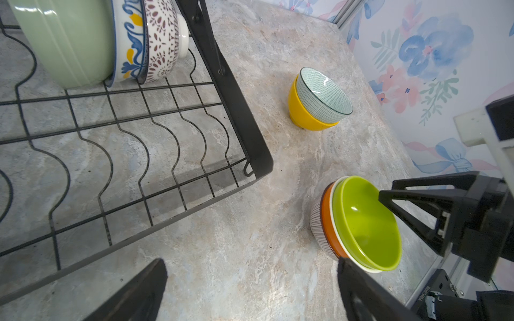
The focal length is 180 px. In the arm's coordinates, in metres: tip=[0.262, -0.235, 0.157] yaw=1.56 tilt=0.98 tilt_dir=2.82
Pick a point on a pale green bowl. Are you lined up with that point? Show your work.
Pale green bowl: at (67, 28)
Going straight down, the gripper lands at: (204, 258)
Gap right in the image ≈ -0.142 m
Gap up in the image ≈ 0.153 m
Image right, in the arm's axes = (cos(yaw), sin(yaw)) = (cos(1.56), sin(1.56)) = (0.011, 1.000)
Image up, in the arm's axes = (-sin(yaw), cos(yaw)) = (-1.000, 0.011)
Move = gap right × image right + gap up × image up = -0.142 × (0.011, 1.000) + 0.153 × (-1.000, 0.011) = (-0.155, -0.140) m
Target = tip + move = (0.262, -0.235) + (-0.155, -0.140) = (0.107, -0.375) m
Distance to move = √((-0.155)² + (-0.140)²) = 0.209 m
Lined up (within 0.02 m)? 0.209 ≥ 0.02, so no
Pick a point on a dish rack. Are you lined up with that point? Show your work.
Dish rack: at (86, 142)
Going straight down, the gripper lands at: (204, 258)
Gap right in the image ≈ -0.142 m
Gap up in the image ≈ 0.108 m
Image right, in the arm's axes = (cos(yaw), sin(yaw)) = (cos(1.56), sin(1.56)) = (0.011, 1.000)
Image up, in the arm's axes = (-sin(yaw), cos(yaw)) = (-1.000, 0.011)
Move = gap right × image right + gap up × image up = -0.142 × (0.011, 1.000) + 0.108 × (-1.000, 0.011) = (-0.110, -0.141) m
Target = tip + move = (0.262, -0.235) + (-0.110, -0.141) = (0.152, -0.376) m
Distance to move = √((-0.110)² + (-0.141)²) = 0.179 m
Lined up (within 0.02 m)? 0.179 ≥ 0.02, so no
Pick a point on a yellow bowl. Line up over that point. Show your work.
Yellow bowl: at (302, 118)
Going straight down, the gripper lands at: (204, 258)
Gap right in the image ≈ 0.136 m
Gap up in the image ≈ 0.201 m
Image right, in the arm's axes = (cos(yaw), sin(yaw)) = (cos(1.56), sin(1.56)) = (0.011, 1.000)
Image up, in the arm's axes = (-sin(yaw), cos(yaw)) = (-1.000, 0.011)
Move = gap right × image right + gap up × image up = 0.136 × (0.011, 1.000) + 0.201 × (-1.000, 0.011) = (-0.200, 0.138) m
Target = tip + move = (0.262, -0.235) + (-0.200, 0.138) = (0.062, -0.097) m
Distance to move = √((-0.200)² + 0.138²) = 0.243 m
Lined up already (within 0.02 m)? 0.243 ≥ 0.02, so no
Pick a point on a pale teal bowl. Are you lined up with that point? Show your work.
Pale teal bowl: at (327, 110)
Going straight down, the gripper lands at: (204, 258)
Gap right in the image ≈ 0.146 m
Gap up in the image ≈ 0.188 m
Image right, in the arm's axes = (cos(yaw), sin(yaw)) = (cos(1.56), sin(1.56)) = (0.011, 1.000)
Image up, in the arm's axes = (-sin(yaw), cos(yaw)) = (-1.000, 0.011)
Move = gap right × image right + gap up × image up = 0.146 × (0.011, 1.000) + 0.188 × (-1.000, 0.011) = (-0.186, 0.148) m
Target = tip + move = (0.262, -0.235) + (-0.186, 0.148) = (0.076, -0.087) m
Distance to move = √((-0.186)² + 0.148²) = 0.238 m
Lined up (within 0.02 m)? 0.238 ≥ 0.02, so no
